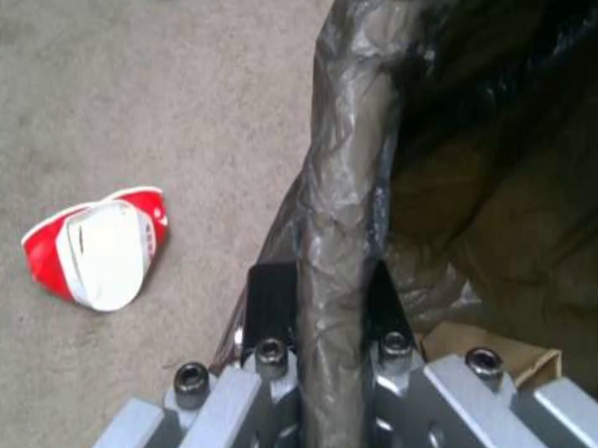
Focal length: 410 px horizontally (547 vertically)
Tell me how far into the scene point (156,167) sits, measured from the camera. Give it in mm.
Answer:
563 mm.
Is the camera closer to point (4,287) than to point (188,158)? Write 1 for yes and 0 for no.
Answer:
1
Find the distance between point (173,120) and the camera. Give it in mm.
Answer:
619 mm.
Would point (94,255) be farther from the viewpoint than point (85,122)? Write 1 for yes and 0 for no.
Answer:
0
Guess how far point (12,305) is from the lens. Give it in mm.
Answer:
429 mm.
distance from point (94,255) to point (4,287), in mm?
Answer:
104 mm.
